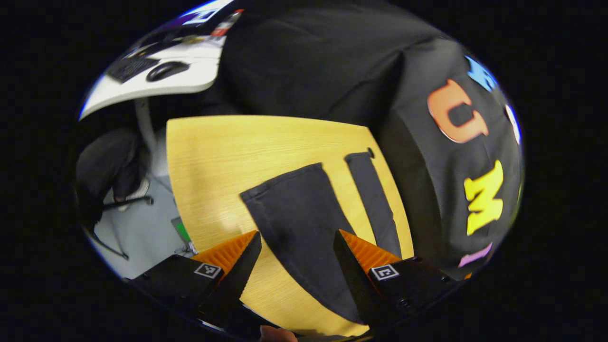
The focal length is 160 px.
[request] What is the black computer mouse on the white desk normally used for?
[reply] It is normally used to move a pointer and select items on a computer screen.
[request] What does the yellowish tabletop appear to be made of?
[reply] The yellowish tabletop appears to be made of wood or a wood-effect material.
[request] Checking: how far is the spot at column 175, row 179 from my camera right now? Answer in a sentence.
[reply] I'd say 15.2 centimeters.
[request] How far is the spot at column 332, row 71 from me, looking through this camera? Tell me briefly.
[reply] Roughly 57.3 centimeters.
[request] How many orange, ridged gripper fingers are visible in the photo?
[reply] Two orange, ridged gripper fingers are visible.
